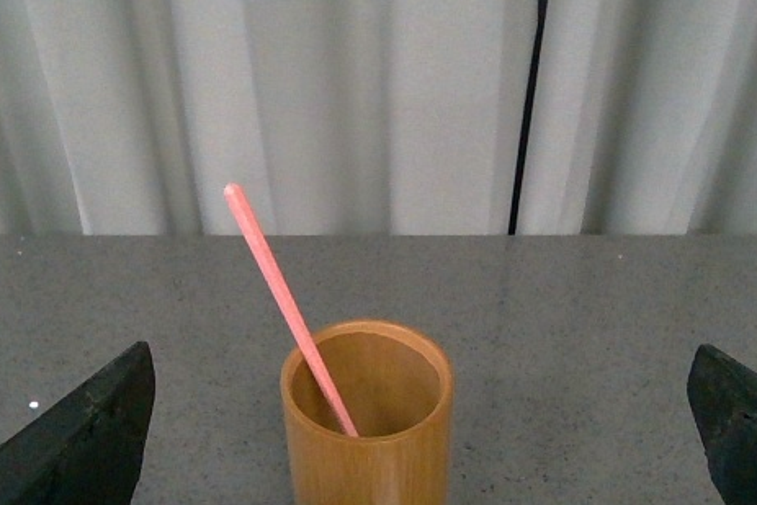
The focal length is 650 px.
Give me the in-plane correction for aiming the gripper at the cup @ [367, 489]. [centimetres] 0.3 centimetres left; 18.1 centimetres down
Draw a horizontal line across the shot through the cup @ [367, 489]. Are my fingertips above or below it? above
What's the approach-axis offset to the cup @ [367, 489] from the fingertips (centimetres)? 11.4 centimetres
